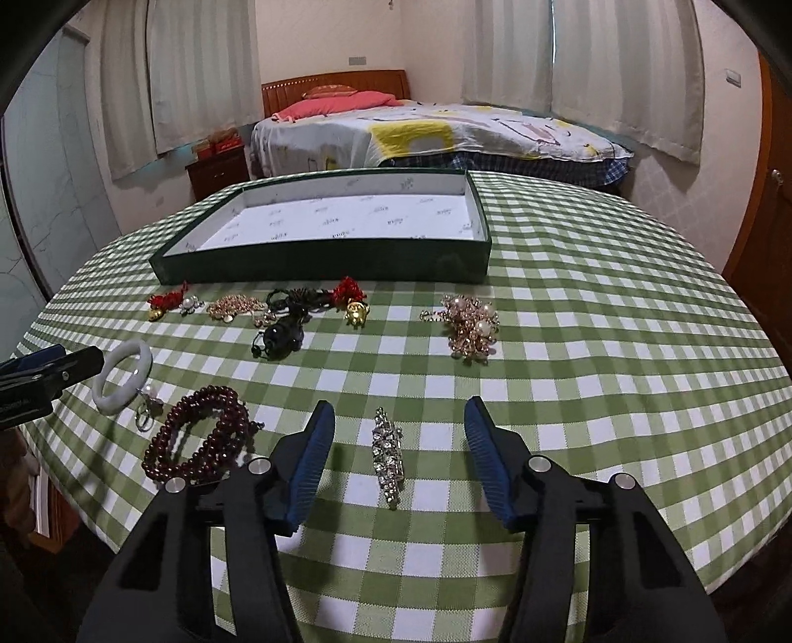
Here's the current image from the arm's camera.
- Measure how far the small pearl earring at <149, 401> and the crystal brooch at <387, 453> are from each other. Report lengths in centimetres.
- ~15.2 centimetres
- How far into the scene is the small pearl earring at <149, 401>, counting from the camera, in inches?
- 5.4 inches.
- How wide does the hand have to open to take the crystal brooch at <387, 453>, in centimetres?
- Looks like 1.3 centimetres.
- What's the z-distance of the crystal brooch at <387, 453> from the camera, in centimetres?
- Estimated at 12.8 centimetres.
